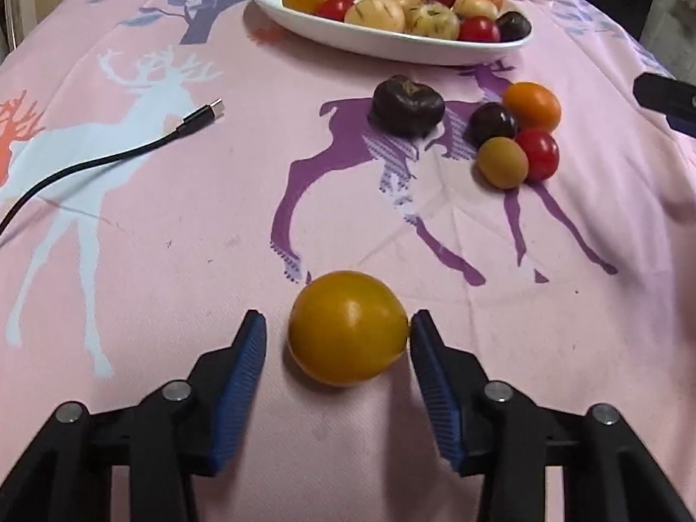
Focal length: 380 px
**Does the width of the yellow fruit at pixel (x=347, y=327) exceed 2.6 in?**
no

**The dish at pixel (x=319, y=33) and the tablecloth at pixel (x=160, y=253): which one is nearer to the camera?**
the tablecloth

